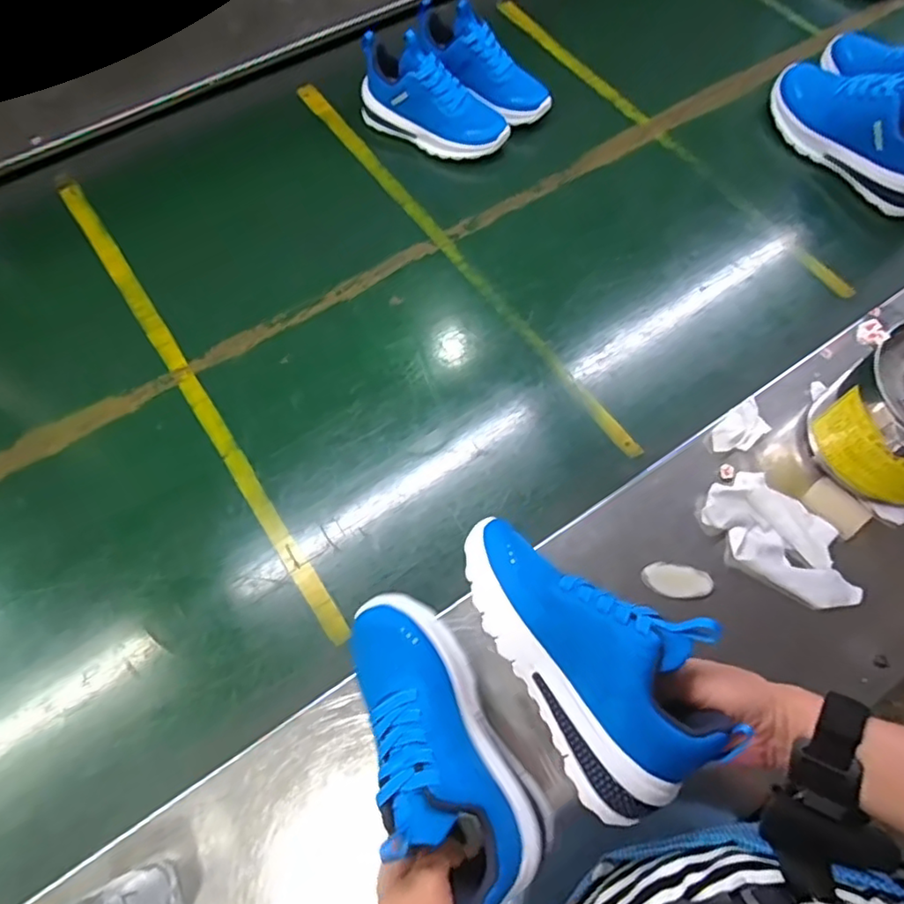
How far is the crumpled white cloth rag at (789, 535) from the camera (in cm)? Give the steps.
Edges: (708, 491), (860, 603)
True size ≈ 17.4 cm
Size in the image = √((860 - 708)² + (603 - 491)²) = 189 px
Focal length ≈ 600 px
Depth = focal length × true size / size in the image = 600 × 17.4 / 189 = 55.2 cm
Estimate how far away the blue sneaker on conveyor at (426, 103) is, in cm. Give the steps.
Edges: (365, 34), (491, 154)
True size ≈ 21.9 cm
Size in the image = √((491 - 365)² + (154 - 34)²) = 174 px
Depth = focal length × true size / size in the image = 600 × 21.9 / 174 = 75.5 cm
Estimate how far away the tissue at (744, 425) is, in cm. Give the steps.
Edges: (711, 450), (761, 416)
True size ≈ 6.1 cm
Size in the image = √((761 - 711)² + (450 - 416)²) = 60 px
Depth = focal length × true size / size in the image = 600 × 6.1 / 60 = 61.0 cm
